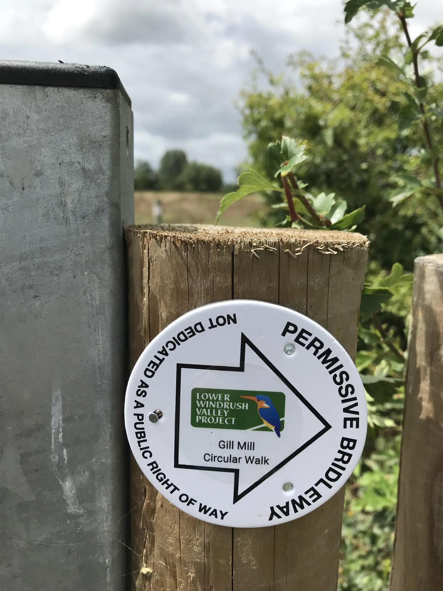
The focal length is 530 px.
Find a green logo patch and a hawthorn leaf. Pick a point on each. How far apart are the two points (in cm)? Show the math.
Green logo patch: pixel (237, 409), depth ≈ 22.0 cm
Hawthorn leaf: pixel (246, 189), depth ≈ 28.9 cm
Offset across the image ≈ 10.5 cm
Depth offset = 28.9 - 22.0 = 6.9 cm
Straight-line distance = √(offset across the image² + depth offset²) = √(10.5² + 6.9²) = 12.6 cm
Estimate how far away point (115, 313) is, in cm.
23.3
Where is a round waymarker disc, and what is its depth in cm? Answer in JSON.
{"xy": [245, 413], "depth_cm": 22.0}
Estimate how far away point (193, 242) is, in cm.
21.8
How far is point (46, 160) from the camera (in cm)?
22.1
